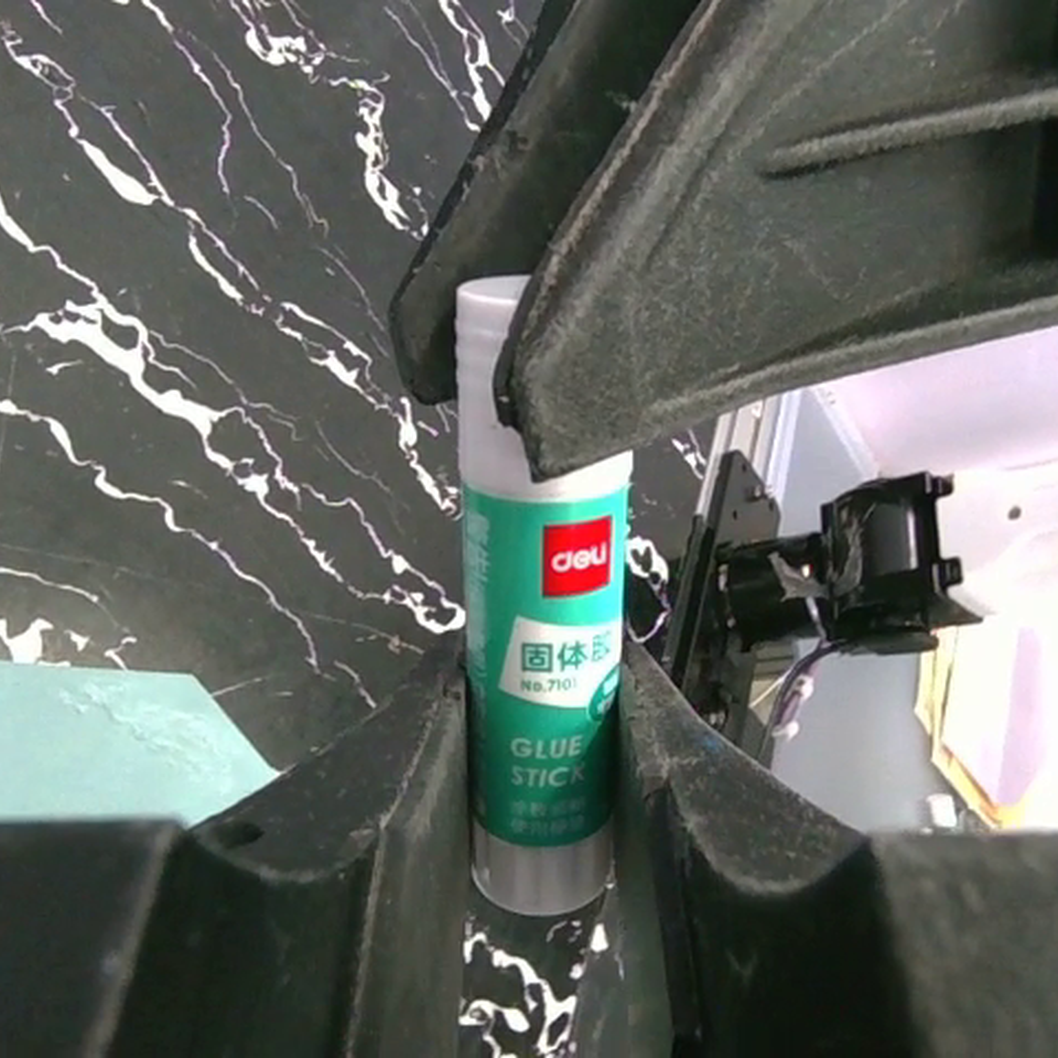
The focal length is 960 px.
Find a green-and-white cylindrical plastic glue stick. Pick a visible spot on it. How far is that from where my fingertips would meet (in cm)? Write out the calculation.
Where the fingertips would meet: pixel (542, 651), depth ~ 14.9 cm
Green-and-white cylindrical plastic glue stick: pixel (545, 527), depth ~ 11.1 cm
Ahead = object depth - fingertip depth = 11.1 - 14.9 = -3.8 cm
Right of the fingertips ~ 0.1 cm
Down from the fingertips ~ -1.9 cm
Distance = sqrt(ahead**2 + right**2 + down**2) = sqrt((-3.8)**2 + 0.1**2 + (-1.9)**2) = 4.2 cm
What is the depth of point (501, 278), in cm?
10.5
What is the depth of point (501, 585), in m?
0.116
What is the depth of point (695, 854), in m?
0.070
